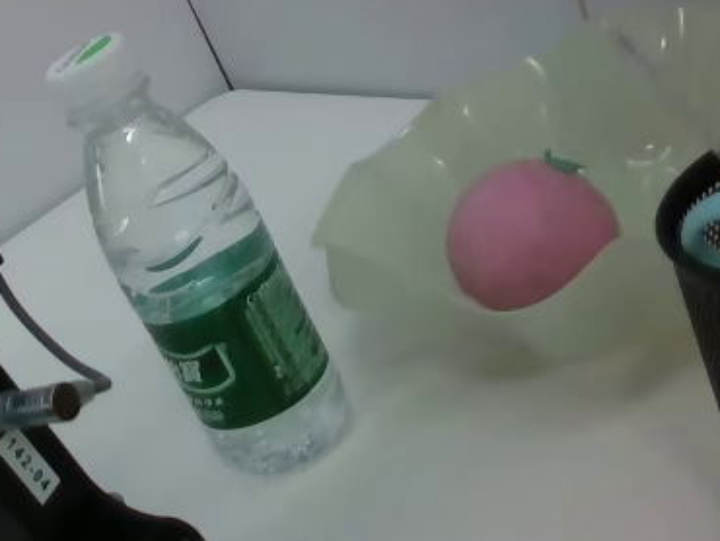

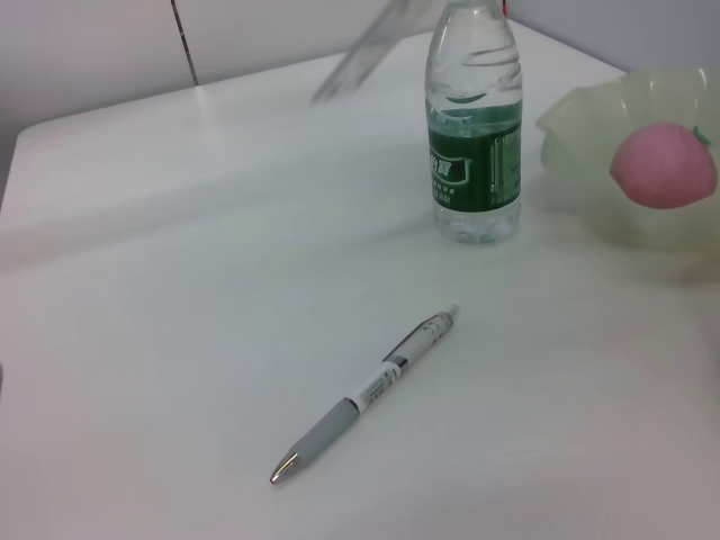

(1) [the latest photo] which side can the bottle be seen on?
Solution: Right.
